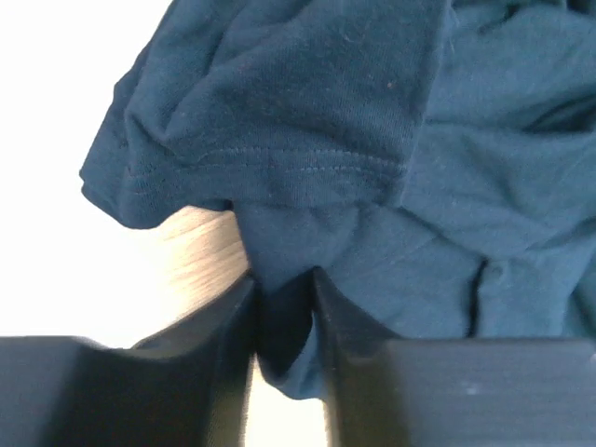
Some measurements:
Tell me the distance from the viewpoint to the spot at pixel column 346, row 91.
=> around 94mm
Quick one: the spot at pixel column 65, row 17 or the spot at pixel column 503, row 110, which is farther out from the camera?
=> the spot at pixel column 503, row 110
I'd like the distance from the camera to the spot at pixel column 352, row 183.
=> around 114mm
